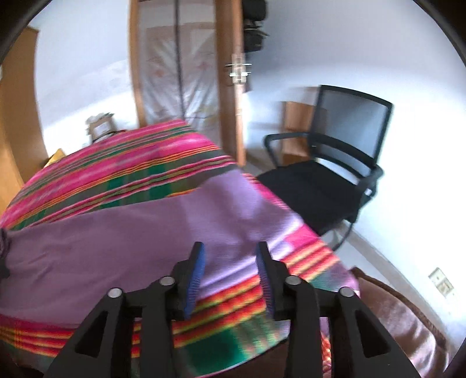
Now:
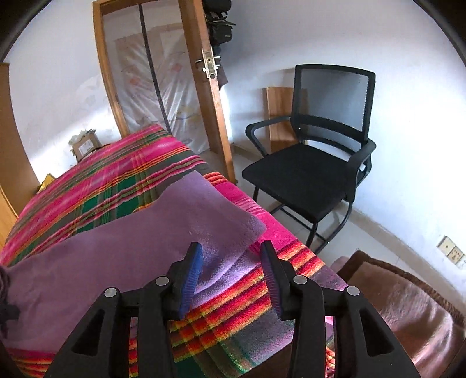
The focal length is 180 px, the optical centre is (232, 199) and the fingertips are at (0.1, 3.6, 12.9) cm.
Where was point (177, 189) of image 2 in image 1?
[217, 182]
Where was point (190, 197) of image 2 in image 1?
[230, 191]
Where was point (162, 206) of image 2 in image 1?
[200, 195]
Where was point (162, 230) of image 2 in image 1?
[197, 218]
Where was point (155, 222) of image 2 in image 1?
[190, 209]
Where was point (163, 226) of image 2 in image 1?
[199, 214]
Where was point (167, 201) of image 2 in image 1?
[206, 191]
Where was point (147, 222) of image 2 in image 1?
[182, 208]
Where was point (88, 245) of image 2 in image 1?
[117, 221]
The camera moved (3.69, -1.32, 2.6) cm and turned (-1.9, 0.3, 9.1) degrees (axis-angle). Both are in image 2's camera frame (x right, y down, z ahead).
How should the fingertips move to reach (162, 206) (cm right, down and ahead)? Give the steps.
Match in image 1: (200, 195)
Lens distortion: too large to triangulate
Depth by eye ≈ 17.0 cm
Right of the camera ≈ -7.0 cm
Down from the camera ≈ 0.7 cm
Offset = (right, down, depth) − fingertips = (-7.0, 0.7, 17.0) − (0.1, 3.6, 12.9) = (-7.1, -2.9, 4.1) cm
Between the fingers? no
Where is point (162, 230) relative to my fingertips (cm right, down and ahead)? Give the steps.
Match in image 1: (197, 218)
Lens distortion: too large to triangulate
Depth by eye ≈ 15.0 cm
Right of the camera ≈ -6.3 cm
Down from the camera ≈ 2.8 cm
Offset = (right, down, depth) − fingertips = (-6.3, 2.8, 15.0) − (0.1, 3.6, 12.9) = (-6.4, -0.8, 2.1) cm
Between the fingers? no
